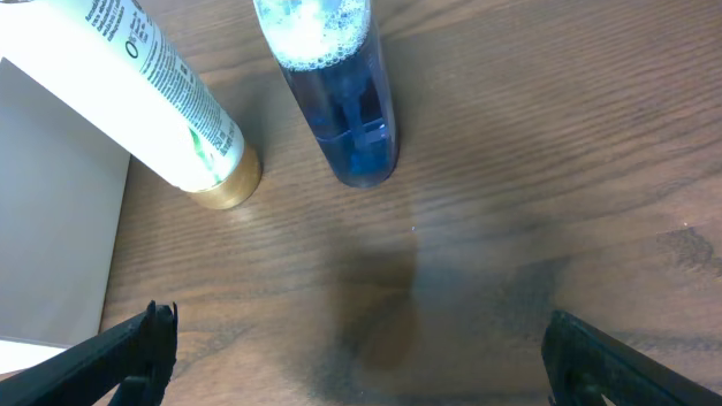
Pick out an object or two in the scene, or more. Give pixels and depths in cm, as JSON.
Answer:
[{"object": "white tube", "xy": [137, 77], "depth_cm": 14.5}, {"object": "blue bottle", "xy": [340, 93], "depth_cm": 15.1}, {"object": "white container wall", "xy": [51, 228], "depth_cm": 19.0}]

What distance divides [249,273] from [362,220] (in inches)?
2.69

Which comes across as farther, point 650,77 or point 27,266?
point 650,77

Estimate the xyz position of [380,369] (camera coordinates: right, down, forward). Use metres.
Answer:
(0.009, 0.076, 0.169)

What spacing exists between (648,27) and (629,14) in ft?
0.051

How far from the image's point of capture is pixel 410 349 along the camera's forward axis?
0.561 feet

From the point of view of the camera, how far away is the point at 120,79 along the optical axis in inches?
5.53

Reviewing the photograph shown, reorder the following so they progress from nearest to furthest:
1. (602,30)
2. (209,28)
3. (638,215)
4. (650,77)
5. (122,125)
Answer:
1. (122,125)
2. (638,215)
3. (650,77)
4. (602,30)
5. (209,28)

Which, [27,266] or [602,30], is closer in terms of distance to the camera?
[27,266]

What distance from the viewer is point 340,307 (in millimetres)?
186

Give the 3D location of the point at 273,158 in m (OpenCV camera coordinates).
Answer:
(-0.056, -0.029, 0.239)

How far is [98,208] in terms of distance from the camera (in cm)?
22.4

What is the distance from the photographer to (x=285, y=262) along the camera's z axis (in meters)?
0.203

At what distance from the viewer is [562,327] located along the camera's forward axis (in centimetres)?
8.8

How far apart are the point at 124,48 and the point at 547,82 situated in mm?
220

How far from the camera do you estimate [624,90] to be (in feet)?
0.695

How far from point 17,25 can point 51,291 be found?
13.0 cm

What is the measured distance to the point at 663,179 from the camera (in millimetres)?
184
